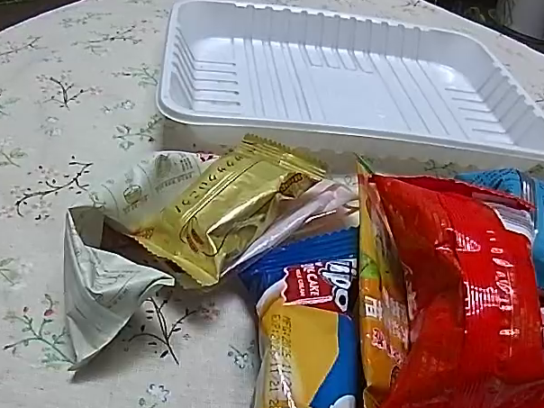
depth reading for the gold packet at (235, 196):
256 mm
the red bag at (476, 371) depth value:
177 mm
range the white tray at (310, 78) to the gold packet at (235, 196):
222 mm
